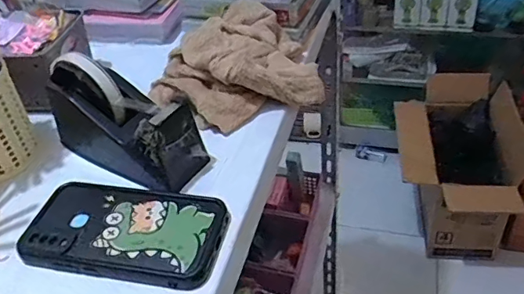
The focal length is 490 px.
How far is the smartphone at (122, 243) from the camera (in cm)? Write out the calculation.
Edges: (31, 221), (219, 249)
True size parallel to the image plane ≈ 15.8 cm
Apparent size = sqrt((219 - 31)^2 + (249 - 221)^2) = 190 px
Depth = focal length * true size / apparent size = 490 * 15.8 / 190 = 40.7 cm
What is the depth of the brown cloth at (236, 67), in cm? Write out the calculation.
Edges: (150, 98), (275, 14)
True size parallel to the image plane ≈ 16.5 cm
Apparent size = sqrt((275 - 150)^2 + (98 - 14)^2) = 151 px
Depth = focal length * true size / apparent size = 490 * 16.5 / 151 = 53.5 cm
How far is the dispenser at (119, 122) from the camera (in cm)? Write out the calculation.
Edges: (47, 86), (208, 163)
True size parallel to the image plane ≈ 16.6 cm
Apparent size = sqrt((208 - 47)^2 + (163 - 86)^2) = 178 px
Depth = focal length * true size / apparent size = 490 * 16.6 / 178 = 45.7 cm
